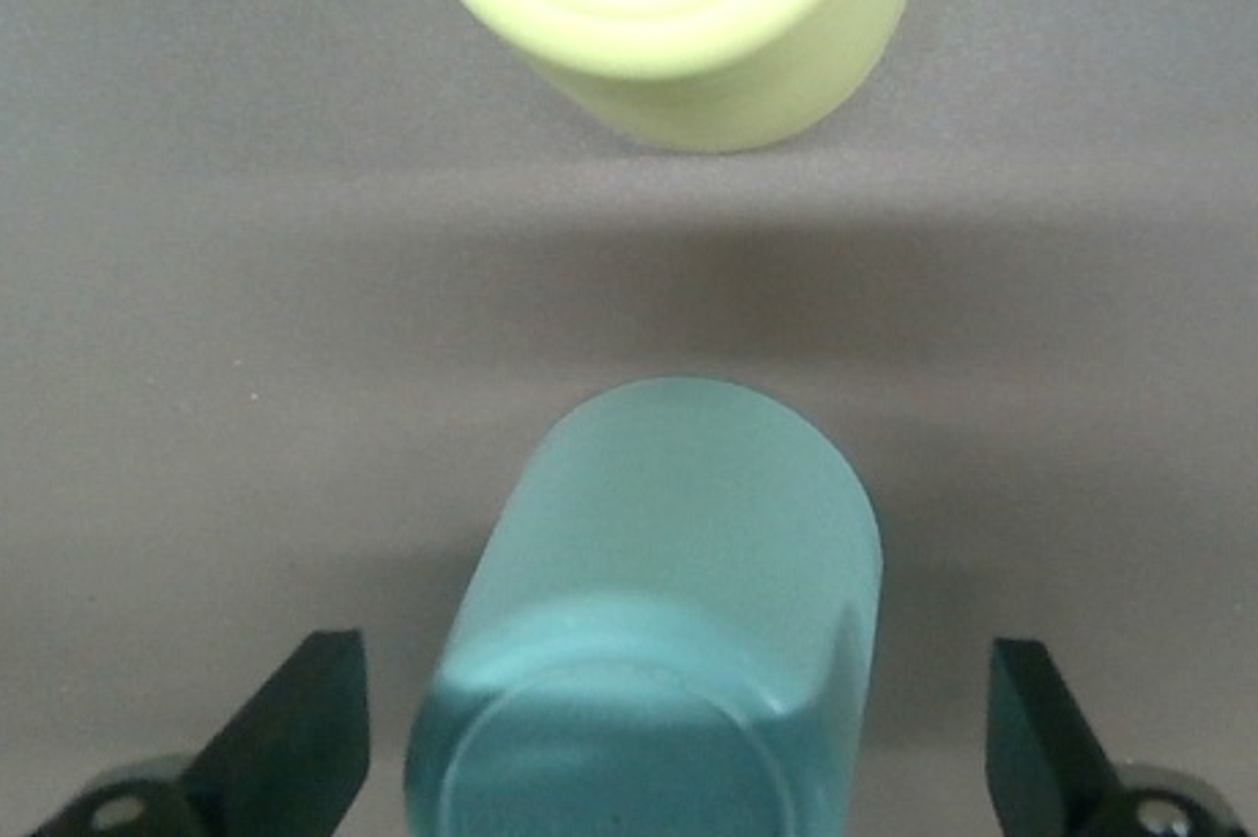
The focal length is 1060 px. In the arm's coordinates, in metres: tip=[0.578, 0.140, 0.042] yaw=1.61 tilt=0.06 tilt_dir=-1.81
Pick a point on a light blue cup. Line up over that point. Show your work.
Light blue cup: pixel (638, 728)
Where the gripper would land: (689, 665)
Error right in the picture: about -0.001 m
Error up in the picture: about 0.011 m, after correcting for the viewing angle (in raw pixels, the point is below the landing spot)
Picture right, in the arm's axes = (cos(yaw), sin(yaw)) = (cos(1.61), sin(1.61)) = (-0.039, 0.999)
Picture up, in the arm's axes = (-sin(yaw), cos(yaw)) = (-0.999, -0.039)
Move = error right * picture right + error up * picture up = -0.001 * (-0.039, 0.999) + 0.011 * (-0.999, -0.039) = (-0.011, -0.001) m
Goal = tip + move = (0.578, 0.140) + (-0.011, -0.001) = (0.567, 0.139) m
Distance to move = sqrt((-0.011)^2 + (-0.001)^2) = 0.011 m
Lined up already (within 0.02 m)? 0.011 < 0.02, so yes
